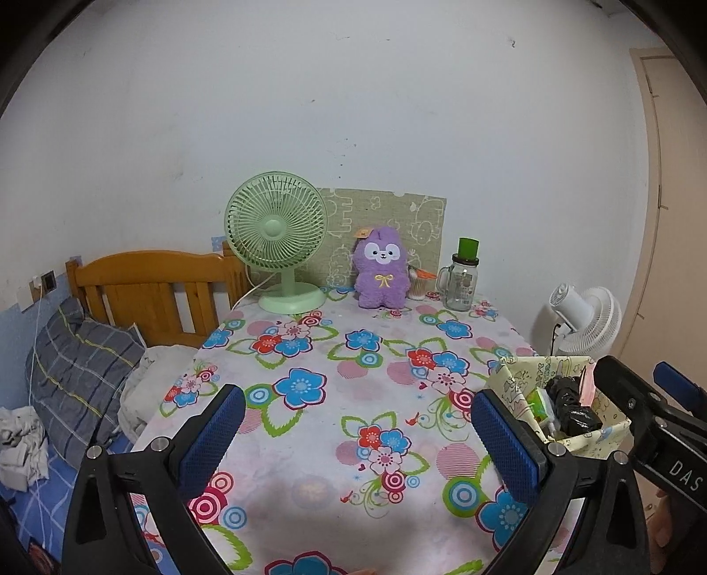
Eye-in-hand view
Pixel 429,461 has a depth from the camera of 0.286 metres.
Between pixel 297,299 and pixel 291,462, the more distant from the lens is pixel 297,299.
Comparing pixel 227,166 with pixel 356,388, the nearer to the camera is pixel 356,388.
